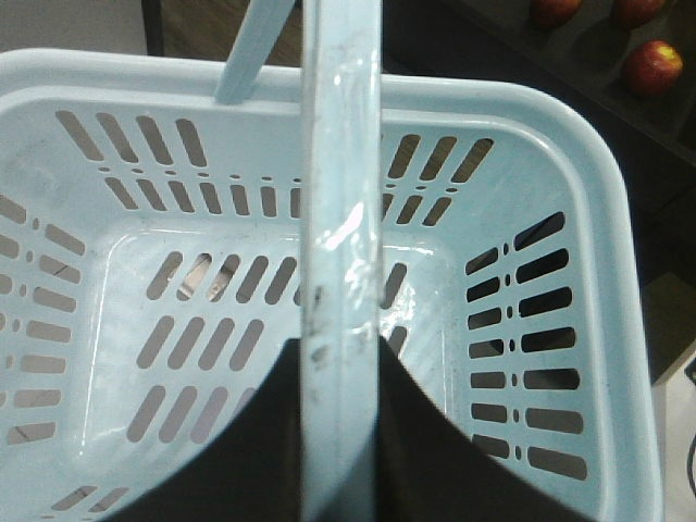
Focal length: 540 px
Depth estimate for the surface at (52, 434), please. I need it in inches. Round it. about 11 inches
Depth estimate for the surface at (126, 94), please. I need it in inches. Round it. about 9 inches
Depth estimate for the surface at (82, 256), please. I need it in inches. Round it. about 12 inches
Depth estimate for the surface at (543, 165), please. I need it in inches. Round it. about 9 inches
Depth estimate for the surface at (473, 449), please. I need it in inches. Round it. about 3 inches
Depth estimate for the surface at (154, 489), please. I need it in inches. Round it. about 3 inches
